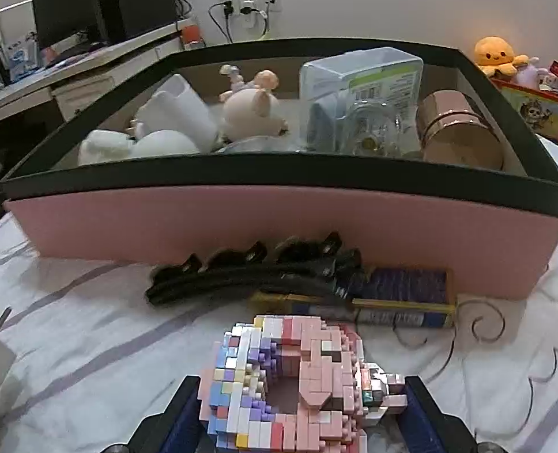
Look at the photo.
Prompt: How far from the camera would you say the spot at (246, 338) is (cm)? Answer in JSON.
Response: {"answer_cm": 10.5}

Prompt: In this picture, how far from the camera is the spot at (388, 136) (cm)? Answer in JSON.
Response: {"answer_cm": 19.3}

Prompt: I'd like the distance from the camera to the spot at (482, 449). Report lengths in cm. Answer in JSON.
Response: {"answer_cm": 6.0}

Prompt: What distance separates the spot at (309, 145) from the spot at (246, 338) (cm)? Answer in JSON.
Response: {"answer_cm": 14.7}

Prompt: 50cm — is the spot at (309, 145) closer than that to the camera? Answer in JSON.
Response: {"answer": true}

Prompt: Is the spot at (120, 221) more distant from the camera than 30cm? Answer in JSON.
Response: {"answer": false}

